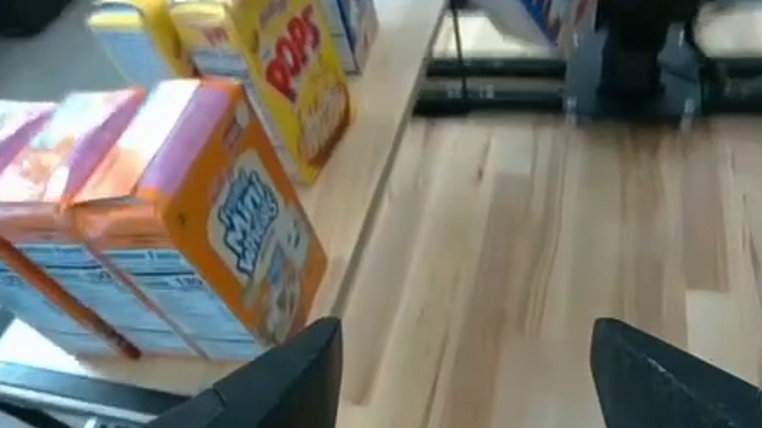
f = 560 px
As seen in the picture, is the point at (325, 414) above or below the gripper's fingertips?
Below.

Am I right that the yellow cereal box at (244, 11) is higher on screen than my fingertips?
Yes.

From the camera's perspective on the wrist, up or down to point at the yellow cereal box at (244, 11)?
Up.

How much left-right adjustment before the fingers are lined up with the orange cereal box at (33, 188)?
6.1 inches left.

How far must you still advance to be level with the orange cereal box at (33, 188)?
4.1 inches.

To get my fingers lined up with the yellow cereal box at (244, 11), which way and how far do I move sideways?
3.9 inches left.

